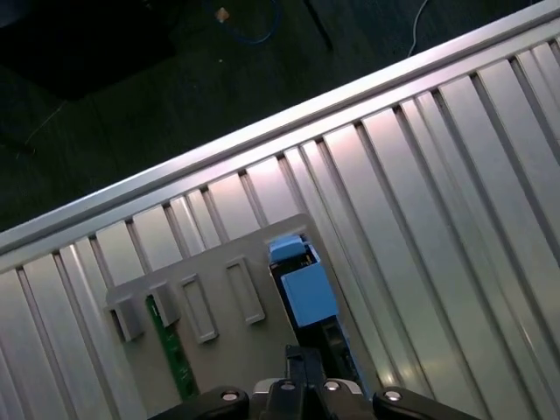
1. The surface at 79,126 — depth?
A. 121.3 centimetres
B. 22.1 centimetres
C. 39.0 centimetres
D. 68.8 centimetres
A
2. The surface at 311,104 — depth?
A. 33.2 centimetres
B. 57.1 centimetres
A
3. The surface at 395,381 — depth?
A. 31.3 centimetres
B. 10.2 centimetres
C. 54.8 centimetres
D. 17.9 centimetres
A
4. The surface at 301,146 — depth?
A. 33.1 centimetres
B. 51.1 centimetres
A
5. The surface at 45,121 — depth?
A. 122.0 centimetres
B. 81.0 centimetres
A
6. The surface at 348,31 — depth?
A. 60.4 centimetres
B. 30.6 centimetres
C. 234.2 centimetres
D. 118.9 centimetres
D
